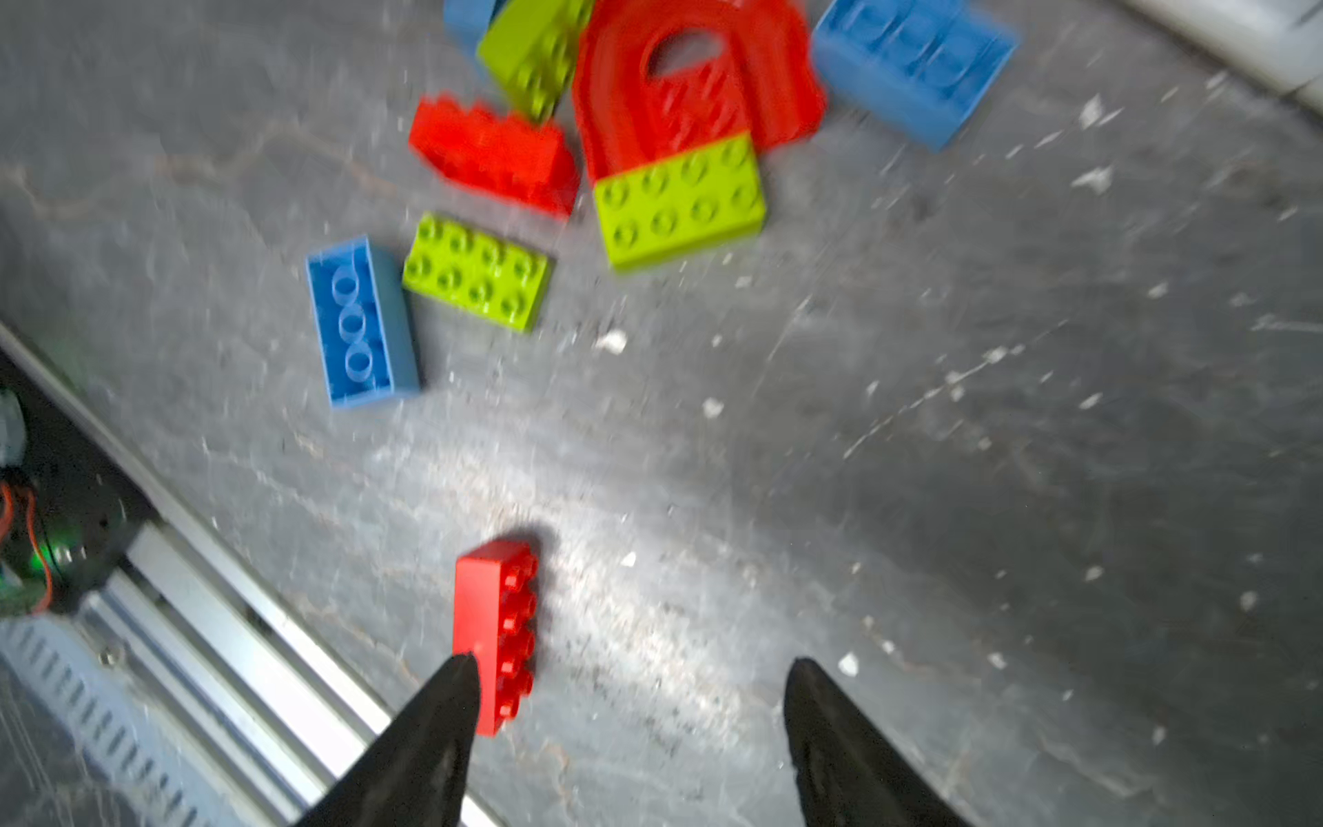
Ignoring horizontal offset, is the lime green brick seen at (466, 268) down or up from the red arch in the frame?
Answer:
Down.
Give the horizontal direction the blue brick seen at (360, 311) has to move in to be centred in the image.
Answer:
Right.
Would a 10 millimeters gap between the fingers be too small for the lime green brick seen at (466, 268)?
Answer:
Yes.
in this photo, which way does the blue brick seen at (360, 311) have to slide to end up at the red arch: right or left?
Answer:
Right.
